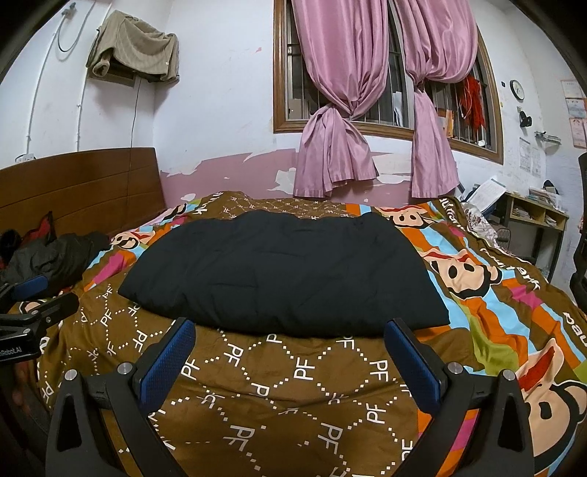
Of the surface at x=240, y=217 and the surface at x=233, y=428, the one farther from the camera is the surface at x=240, y=217.
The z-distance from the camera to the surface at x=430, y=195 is 109 cm.
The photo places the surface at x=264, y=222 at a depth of 39 cm.
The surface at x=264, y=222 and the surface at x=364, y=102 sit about 112 cm from each other.
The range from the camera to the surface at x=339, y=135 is 105 cm.
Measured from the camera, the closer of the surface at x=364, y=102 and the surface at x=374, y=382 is the surface at x=374, y=382.
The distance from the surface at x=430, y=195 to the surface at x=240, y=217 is 117 cm.
